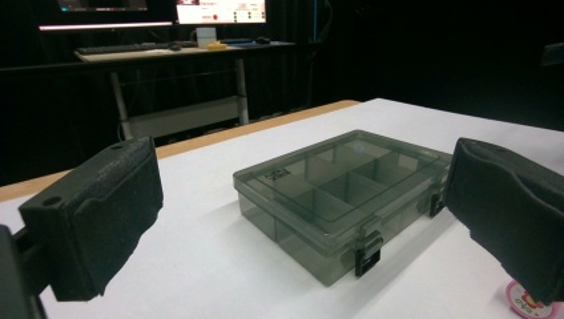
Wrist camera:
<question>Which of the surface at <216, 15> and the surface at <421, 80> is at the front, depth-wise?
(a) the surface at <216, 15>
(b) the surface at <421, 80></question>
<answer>(b)</answer>
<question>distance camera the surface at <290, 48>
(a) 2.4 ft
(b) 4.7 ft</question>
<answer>(b)</answer>
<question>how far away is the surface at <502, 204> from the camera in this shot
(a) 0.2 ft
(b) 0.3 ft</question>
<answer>(a)</answer>
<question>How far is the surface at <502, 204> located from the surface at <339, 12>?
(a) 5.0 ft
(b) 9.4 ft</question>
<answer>(a)</answer>
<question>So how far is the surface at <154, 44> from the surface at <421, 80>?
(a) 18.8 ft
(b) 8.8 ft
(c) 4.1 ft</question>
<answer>(c)</answer>
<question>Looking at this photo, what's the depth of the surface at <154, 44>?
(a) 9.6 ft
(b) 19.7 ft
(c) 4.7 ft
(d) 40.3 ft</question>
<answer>(c)</answer>
